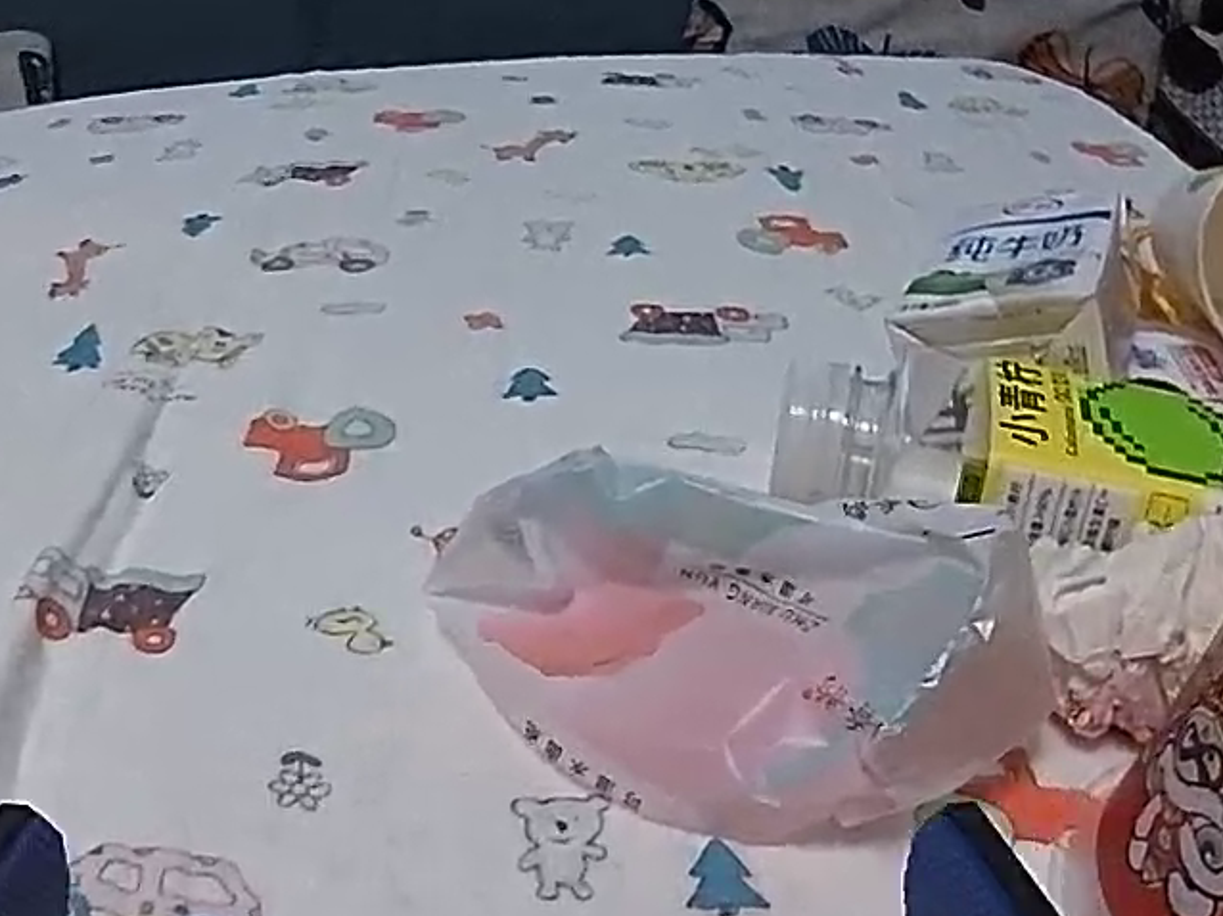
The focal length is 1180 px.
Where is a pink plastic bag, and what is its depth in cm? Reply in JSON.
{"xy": [710, 654], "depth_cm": 23.4}
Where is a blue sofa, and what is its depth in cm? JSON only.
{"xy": [135, 2], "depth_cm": 128.4}
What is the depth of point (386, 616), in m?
0.289
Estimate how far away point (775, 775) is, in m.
0.216
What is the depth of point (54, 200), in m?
0.521
